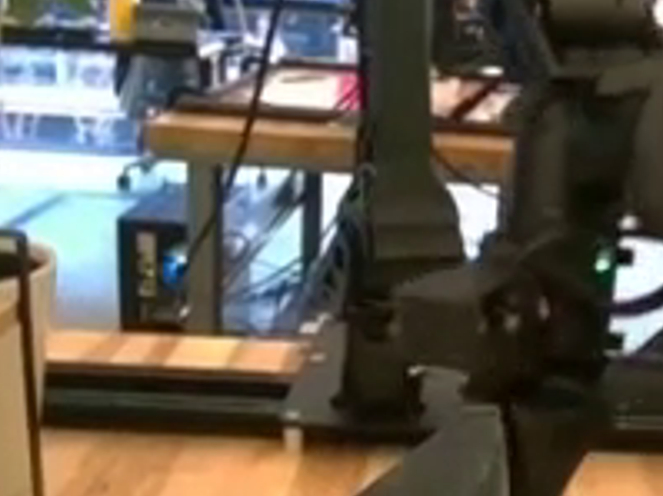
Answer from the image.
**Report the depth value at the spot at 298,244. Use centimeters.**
305.6

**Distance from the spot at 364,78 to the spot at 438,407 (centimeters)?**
23.0

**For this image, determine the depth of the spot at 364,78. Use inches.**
28.1

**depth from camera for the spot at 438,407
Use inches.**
29.5

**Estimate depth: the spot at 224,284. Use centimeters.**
219.9

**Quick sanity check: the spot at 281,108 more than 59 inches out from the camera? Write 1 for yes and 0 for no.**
1

